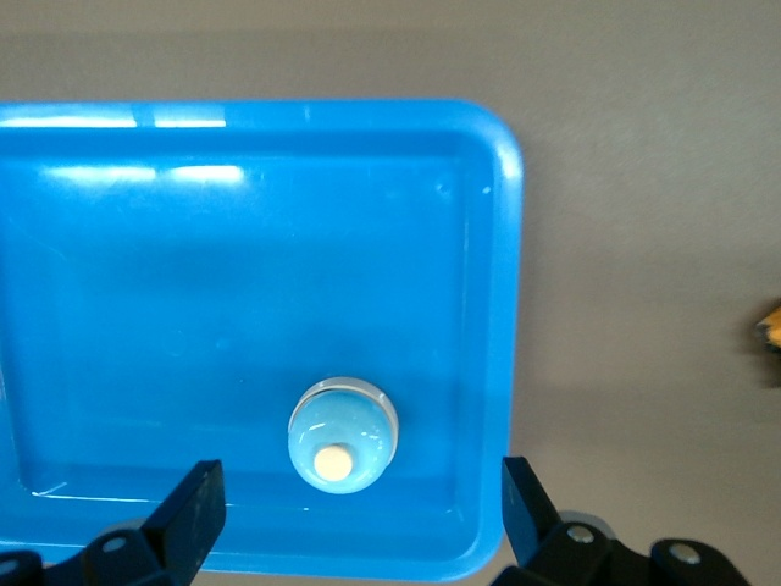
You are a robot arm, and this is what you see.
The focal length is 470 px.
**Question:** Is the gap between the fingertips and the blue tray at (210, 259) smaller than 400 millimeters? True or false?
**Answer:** true

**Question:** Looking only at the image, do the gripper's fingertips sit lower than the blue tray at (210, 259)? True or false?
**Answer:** true

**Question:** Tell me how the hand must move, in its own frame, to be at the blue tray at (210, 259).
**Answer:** 93 millimeters to the left / 67 millimeters up / 116 millimeters forward

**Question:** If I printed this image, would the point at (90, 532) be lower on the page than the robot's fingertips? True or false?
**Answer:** true

